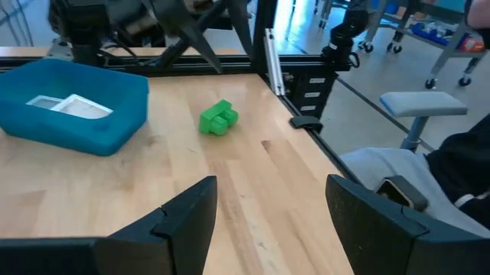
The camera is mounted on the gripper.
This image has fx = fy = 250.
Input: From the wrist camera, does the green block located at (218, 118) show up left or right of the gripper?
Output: The green block located at (218, 118)? left.
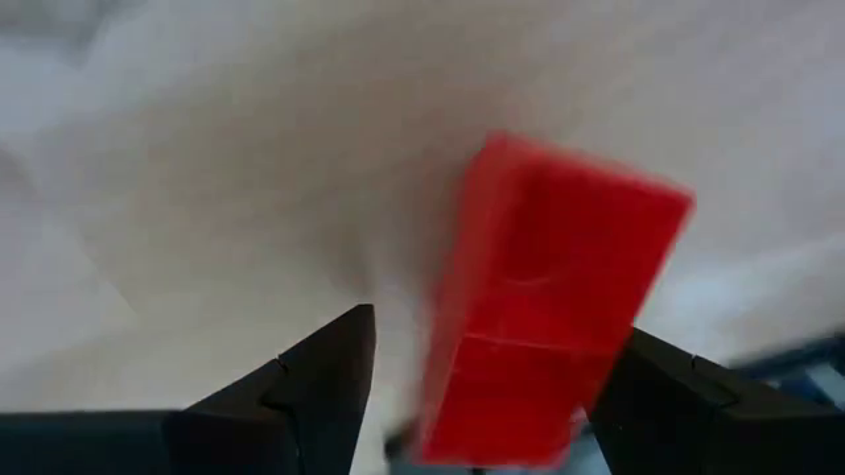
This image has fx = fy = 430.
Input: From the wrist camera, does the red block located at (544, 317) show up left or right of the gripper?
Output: The red block located at (544, 317)? right.
